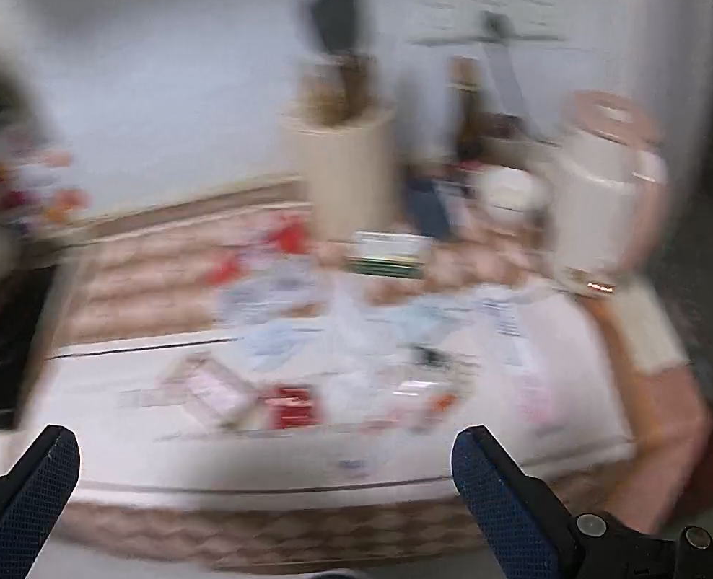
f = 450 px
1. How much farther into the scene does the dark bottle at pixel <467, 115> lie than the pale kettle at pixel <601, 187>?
About 20.0 cm.
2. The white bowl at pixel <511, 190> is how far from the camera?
Somewhere near 67.7 cm.
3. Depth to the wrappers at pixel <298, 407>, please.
The depth is 53.8 cm.
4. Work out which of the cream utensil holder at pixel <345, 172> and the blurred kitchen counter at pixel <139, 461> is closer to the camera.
Looks like the blurred kitchen counter.
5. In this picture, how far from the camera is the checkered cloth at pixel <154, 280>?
Roughly 72.4 cm from the viewpoint.
